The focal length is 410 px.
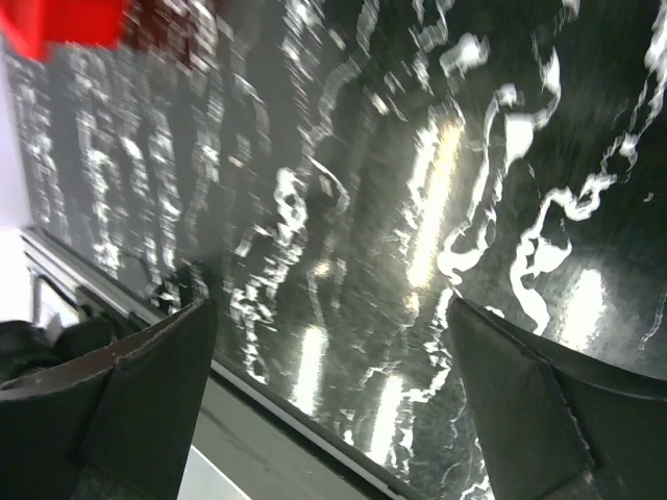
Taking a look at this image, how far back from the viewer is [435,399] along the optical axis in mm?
269

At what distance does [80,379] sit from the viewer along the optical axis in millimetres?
77

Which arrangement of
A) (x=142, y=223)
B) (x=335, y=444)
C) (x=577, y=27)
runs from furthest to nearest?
1. (x=142, y=223)
2. (x=335, y=444)
3. (x=577, y=27)

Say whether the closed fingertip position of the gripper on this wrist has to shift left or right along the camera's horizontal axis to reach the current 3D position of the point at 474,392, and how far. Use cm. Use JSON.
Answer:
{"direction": "right", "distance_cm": 4.4}

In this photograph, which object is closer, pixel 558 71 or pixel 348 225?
pixel 558 71

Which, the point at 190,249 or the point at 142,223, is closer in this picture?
the point at 190,249

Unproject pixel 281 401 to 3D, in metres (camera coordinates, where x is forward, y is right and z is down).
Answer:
(0.369, -0.051, 0.133)

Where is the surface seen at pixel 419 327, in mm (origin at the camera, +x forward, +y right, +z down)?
(262, 53, 47)

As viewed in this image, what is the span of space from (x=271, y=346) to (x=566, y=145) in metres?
0.27

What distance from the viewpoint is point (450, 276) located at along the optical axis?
241mm

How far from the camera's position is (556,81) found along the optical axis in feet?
0.61

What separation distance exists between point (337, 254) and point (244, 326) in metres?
0.14

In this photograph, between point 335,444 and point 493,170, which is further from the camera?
point 335,444

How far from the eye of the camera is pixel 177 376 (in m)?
0.11

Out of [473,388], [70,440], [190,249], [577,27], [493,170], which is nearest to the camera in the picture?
[70,440]

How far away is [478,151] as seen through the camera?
213mm

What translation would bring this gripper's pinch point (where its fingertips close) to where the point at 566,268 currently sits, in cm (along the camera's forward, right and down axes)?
(5.3, 11.6, -1.3)

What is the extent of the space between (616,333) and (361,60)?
200 millimetres

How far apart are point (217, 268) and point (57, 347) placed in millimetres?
254

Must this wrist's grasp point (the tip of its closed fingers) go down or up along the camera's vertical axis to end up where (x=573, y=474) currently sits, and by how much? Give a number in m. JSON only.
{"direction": "down", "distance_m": 0.021}

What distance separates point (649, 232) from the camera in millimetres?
178

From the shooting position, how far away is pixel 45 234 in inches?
24.73

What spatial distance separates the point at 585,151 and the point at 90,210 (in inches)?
20.96

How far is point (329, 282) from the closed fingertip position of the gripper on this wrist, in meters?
0.15

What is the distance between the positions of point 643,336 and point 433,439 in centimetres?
14.8

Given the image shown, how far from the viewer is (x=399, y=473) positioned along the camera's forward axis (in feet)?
1.00

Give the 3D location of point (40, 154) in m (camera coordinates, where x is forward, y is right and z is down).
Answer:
(0.560, -0.413, -0.139)
